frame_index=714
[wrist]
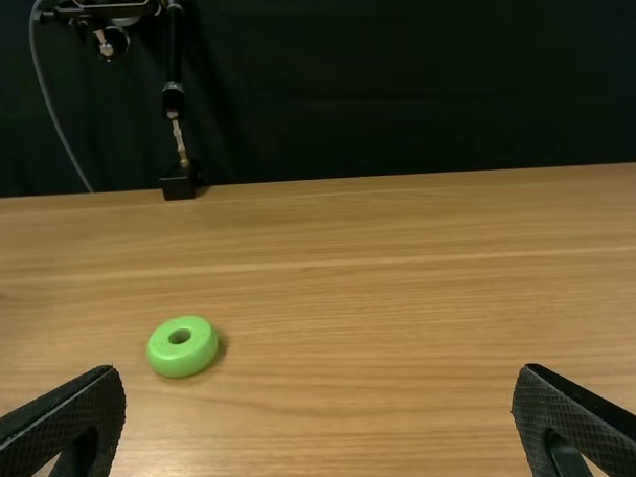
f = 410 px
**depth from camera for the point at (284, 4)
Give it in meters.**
0.615

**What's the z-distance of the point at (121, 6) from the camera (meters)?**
0.435

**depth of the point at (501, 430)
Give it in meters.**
0.249

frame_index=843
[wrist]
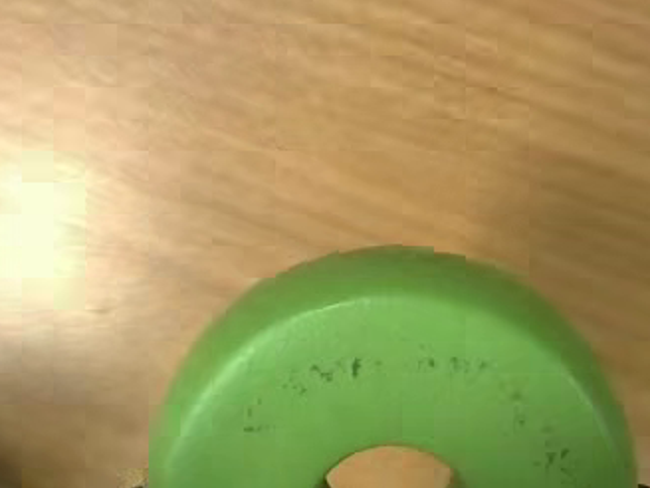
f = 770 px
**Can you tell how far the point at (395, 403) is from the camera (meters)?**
0.074

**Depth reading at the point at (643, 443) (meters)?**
0.176

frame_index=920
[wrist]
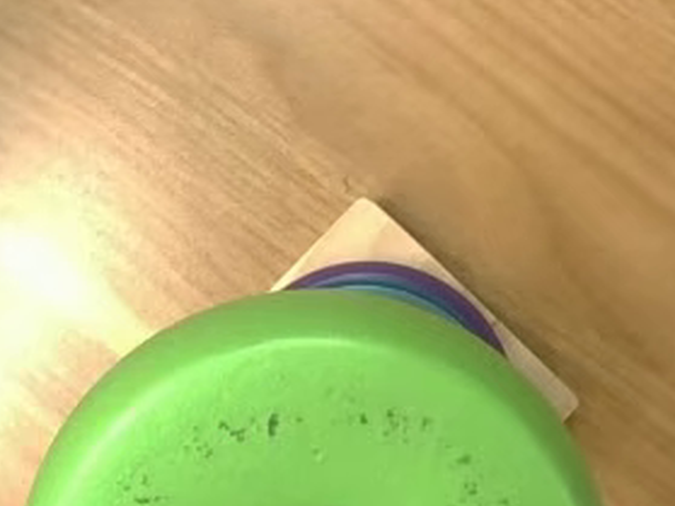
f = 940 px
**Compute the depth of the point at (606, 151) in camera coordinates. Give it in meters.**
0.282

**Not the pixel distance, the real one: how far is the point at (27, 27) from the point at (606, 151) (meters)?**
0.180

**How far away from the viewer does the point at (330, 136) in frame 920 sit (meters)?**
0.286

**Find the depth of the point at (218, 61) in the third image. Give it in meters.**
0.288

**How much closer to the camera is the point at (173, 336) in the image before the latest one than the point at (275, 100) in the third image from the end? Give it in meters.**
0.503

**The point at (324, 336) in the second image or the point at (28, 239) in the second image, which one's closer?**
point at (324, 336) in the second image

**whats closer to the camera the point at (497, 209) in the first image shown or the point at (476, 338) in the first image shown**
point at (476, 338) in the first image shown

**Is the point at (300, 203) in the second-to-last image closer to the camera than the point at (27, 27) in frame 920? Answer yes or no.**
yes

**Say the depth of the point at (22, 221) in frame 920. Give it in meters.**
0.288

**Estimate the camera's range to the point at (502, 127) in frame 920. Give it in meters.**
0.284

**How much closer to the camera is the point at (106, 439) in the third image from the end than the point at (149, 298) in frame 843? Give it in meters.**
0.094

